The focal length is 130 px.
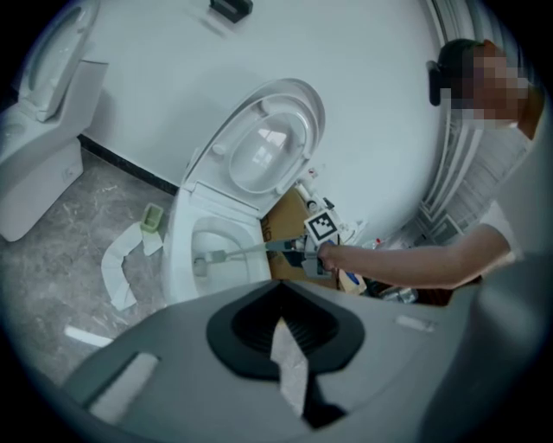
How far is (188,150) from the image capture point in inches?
23.90

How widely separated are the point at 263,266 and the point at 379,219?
2379 millimetres

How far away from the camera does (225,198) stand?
0.496m

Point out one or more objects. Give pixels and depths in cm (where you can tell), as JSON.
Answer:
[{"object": "bowl", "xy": [181, 251], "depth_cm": 28.9}, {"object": "brush", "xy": [210, 258]}]

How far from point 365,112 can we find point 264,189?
0.892 metres

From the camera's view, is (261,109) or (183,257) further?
(261,109)

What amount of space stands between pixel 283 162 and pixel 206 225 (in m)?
0.414

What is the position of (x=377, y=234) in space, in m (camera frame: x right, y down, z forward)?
(2.298, 0.387, 2.597)

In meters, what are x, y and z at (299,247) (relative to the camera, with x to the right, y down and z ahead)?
(0.052, 0.073, 0.316)

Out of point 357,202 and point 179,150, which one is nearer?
point 179,150

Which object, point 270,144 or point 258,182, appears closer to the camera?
point 270,144

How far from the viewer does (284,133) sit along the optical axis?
0.472m

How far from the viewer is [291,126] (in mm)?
462

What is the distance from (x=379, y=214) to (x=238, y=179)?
7.344 feet

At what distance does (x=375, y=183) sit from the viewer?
4.011 ft

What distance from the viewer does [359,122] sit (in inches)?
27.34

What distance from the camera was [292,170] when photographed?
0.546m

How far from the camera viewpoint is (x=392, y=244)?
12.544ft
